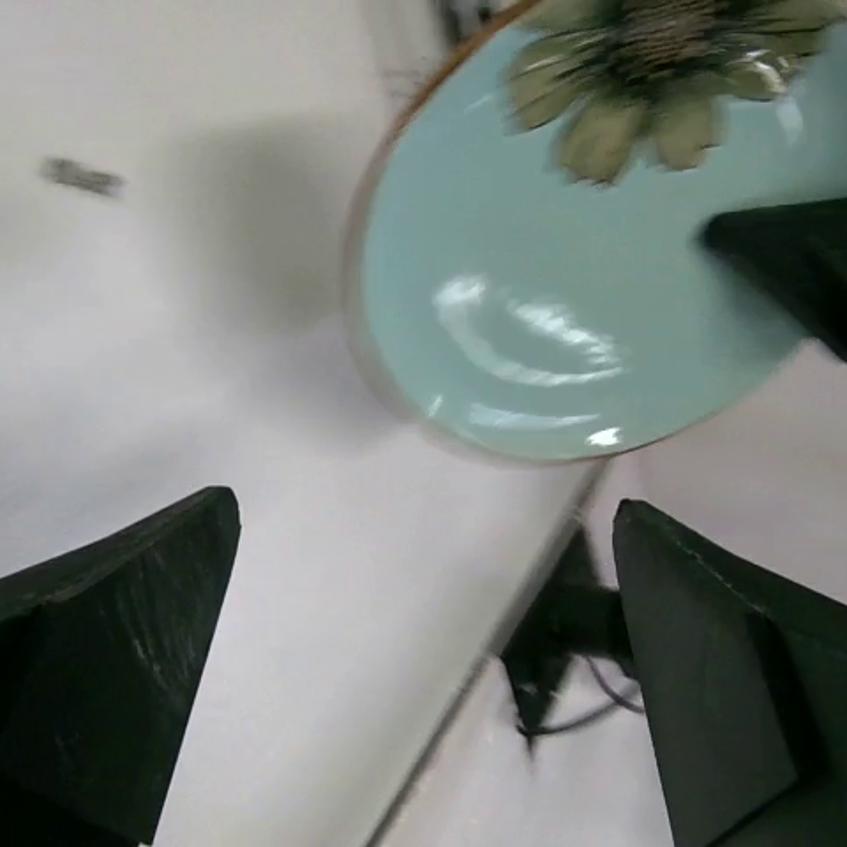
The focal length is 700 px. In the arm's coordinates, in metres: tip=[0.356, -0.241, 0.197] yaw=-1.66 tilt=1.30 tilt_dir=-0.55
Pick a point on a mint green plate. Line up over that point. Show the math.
Mint green plate: pixel (549, 316)
Going straight down, the gripper lands at: (9, 515)
Error right in the picture: about 0.116 m
Error up in the picture: about 0.080 m
Picture right, in the arm's axes = (cos(yaw), sin(yaw)) = (cos(-1.66), sin(-1.66)) = (-0.089, -0.996)
Picture up, in the arm's axes = (-sin(yaw), cos(yaw)) = (0.996, -0.089)
Move = error right * picture right + error up * picture up = 0.116 * (-0.089, -0.996) + 0.080 * (0.996, -0.089) = (0.069, -0.123) m
New position = tip + move = (0.356, -0.241) + (0.069, -0.123) = (0.425, -0.364) m
Distance to move = sqrt(0.069^2 + (-0.123)^2) = 0.141 m
Lined up to begin with (within 0.02 m)? 0.141 >= 0.02, so no
